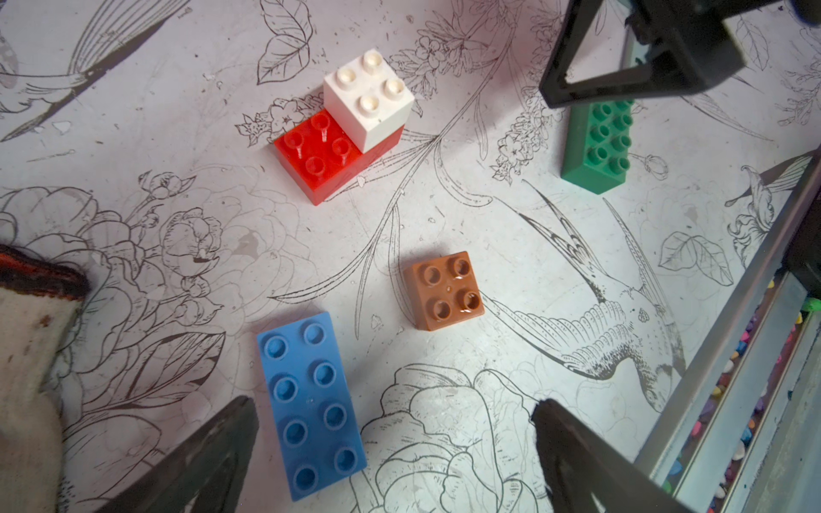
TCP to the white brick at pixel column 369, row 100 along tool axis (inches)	4
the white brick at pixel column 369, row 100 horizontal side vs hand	left
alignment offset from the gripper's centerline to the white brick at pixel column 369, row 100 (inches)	1 left, 3 up
